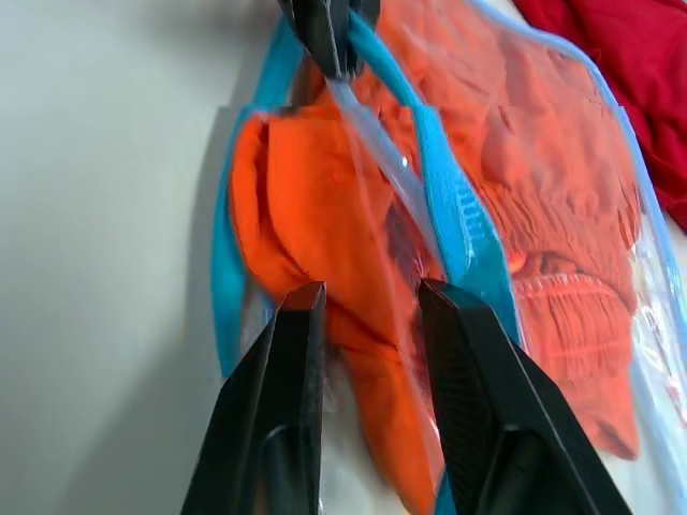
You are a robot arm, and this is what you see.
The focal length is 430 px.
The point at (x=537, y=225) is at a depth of 0.15 m.
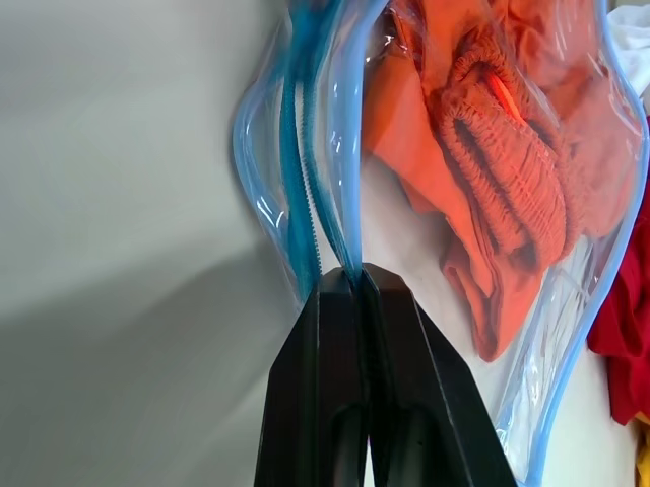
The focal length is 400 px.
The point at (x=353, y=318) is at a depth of 0.07 m.
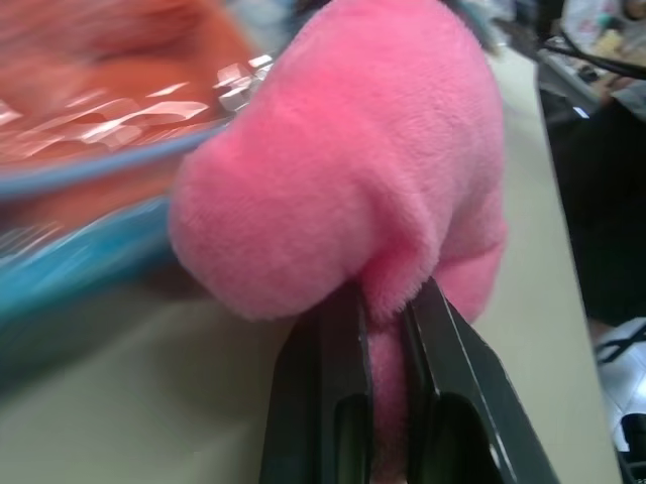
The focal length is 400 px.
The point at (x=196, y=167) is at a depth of 0.06 m.
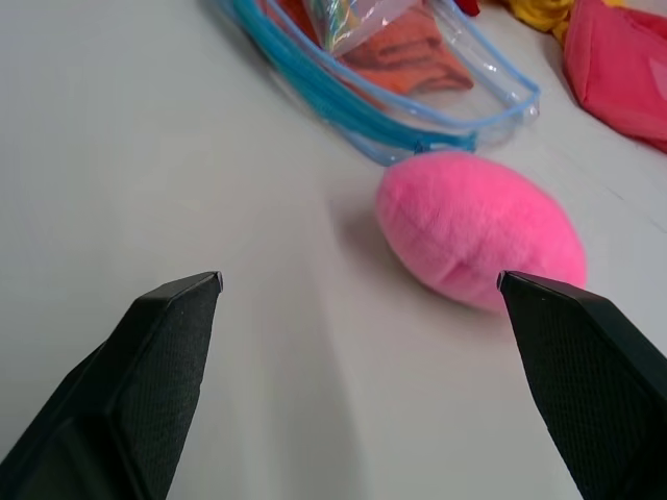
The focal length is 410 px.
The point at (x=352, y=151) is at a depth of 0.25 m.
